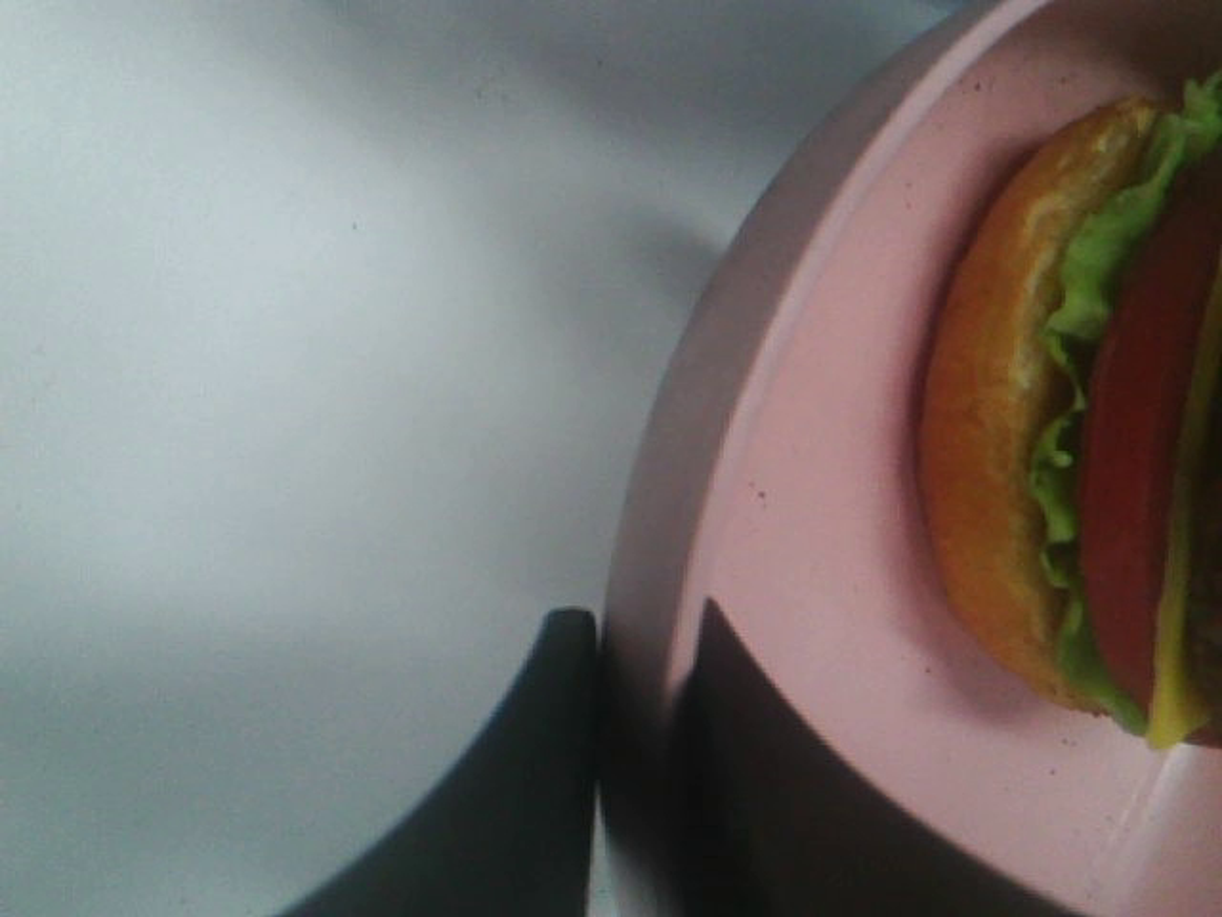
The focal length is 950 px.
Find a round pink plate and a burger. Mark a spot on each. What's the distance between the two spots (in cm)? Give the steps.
Round pink plate: at (774, 507), depth ≈ 13.3 cm
Burger: at (1072, 438), depth ≈ 14.1 cm
Gap in the image plane ≈ 4.6 cm
Depth gap = 14.1 - 13.3 = 0.8 cm
Distance = sqrt(gap in the image plane^2 + depth gap^2) = sqrt(4.6^2 + 0.8^2) = 4.7 cm
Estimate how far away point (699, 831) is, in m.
0.093
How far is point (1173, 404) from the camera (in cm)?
13.0
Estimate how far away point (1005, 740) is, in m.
0.164
